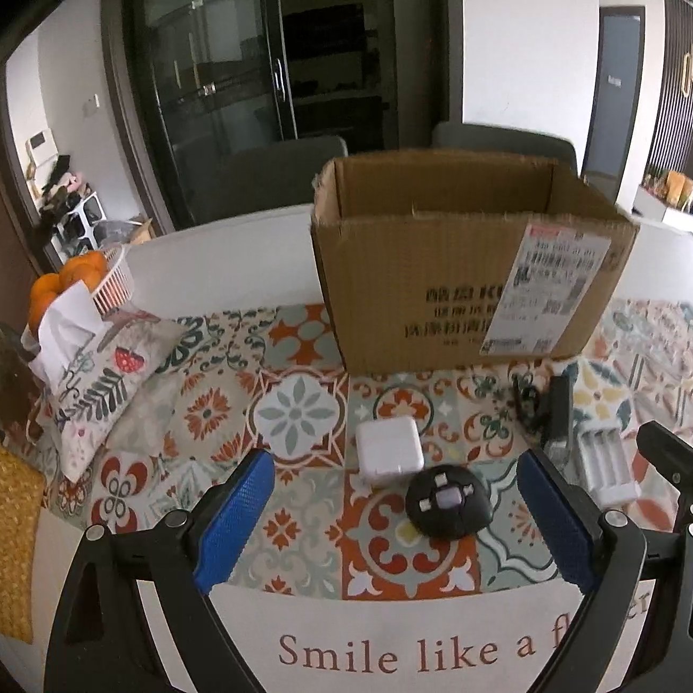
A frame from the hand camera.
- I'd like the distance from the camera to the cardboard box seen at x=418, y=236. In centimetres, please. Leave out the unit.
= 18.6
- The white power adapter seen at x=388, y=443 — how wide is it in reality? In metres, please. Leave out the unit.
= 0.044
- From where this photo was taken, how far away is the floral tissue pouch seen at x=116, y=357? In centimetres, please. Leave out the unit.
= 25.7
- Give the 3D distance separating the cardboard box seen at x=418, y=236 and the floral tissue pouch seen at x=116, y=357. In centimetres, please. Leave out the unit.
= 32.8
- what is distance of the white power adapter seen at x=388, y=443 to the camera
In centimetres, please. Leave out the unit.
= 22.4
